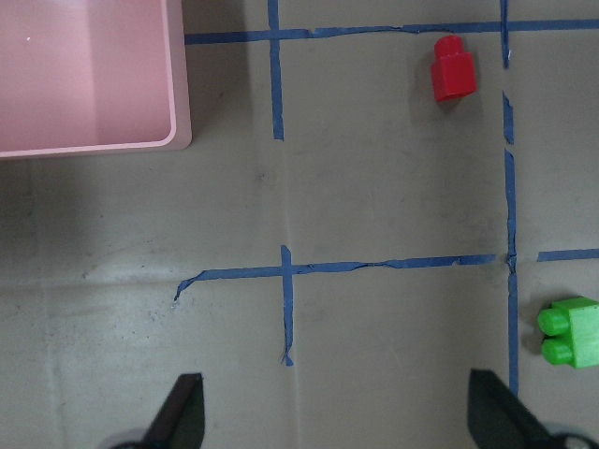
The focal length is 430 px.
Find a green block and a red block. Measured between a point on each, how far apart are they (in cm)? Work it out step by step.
Green block: pixel (568, 332), depth ≈ 43.7 cm
Red block: pixel (452, 69), depth ≈ 41.3 cm
Difference in the image plane ≈ 28.7 cm
Depth difference = 43.7 - 41.3 = 2.4 cm
Total distance = √(difference in the image plane² + depth difference²) = √(28.7² + 2.4²) = 28.8 cm
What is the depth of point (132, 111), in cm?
43.3
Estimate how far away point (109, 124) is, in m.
0.433
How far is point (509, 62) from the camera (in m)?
0.446
